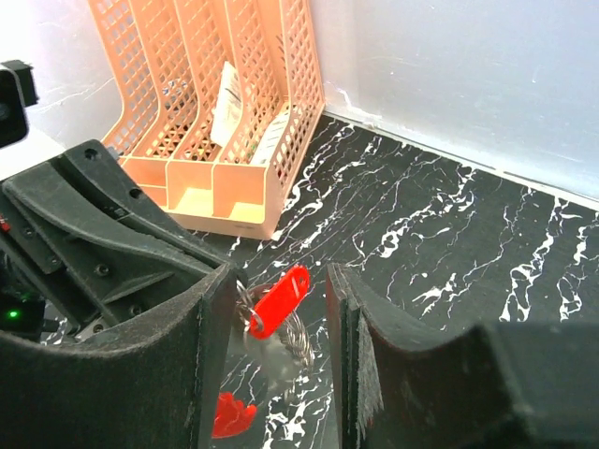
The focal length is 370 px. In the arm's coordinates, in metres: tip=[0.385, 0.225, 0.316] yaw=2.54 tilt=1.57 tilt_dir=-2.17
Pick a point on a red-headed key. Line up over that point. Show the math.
Red-headed key: pixel (285, 295)
Where the gripper would land: (351, 424)
Error right in the image ≈ -0.007 m
Error up in the image ≈ 0.012 m
Image right, in the arm's axes = (cos(yaw), sin(yaw)) = (cos(2.54), sin(2.54)) = (-0.824, 0.566)
Image up, in the arm's axes = (-sin(yaw), cos(yaw)) = (-0.566, -0.824)
Move = error right * image right + error up * image up = -0.007 * (-0.824, 0.566) + 0.012 * (-0.566, -0.824) = (-0.001, -0.014) m
New position = tip + move = (0.385, 0.225) + (-0.001, -0.014) = (0.384, 0.211) m
Length of the move = sqrt((-0.001)^2 + (-0.014)^2) = 0.014 m
Lined up before moving (within 0.02 m)? 0.014 < 0.02, so yes
